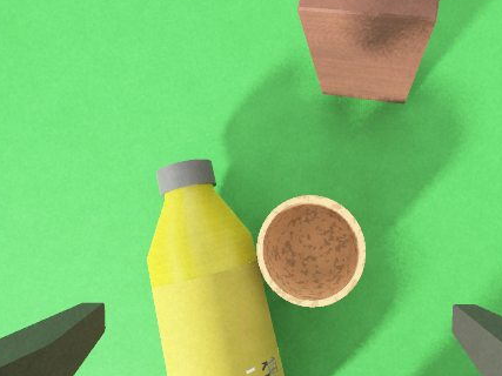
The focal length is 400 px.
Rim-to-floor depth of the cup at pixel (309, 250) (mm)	34
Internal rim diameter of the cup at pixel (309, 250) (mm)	45
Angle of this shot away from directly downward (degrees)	16
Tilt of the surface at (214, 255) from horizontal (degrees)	34
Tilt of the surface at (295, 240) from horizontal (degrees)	0
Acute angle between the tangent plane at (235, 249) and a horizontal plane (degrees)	58
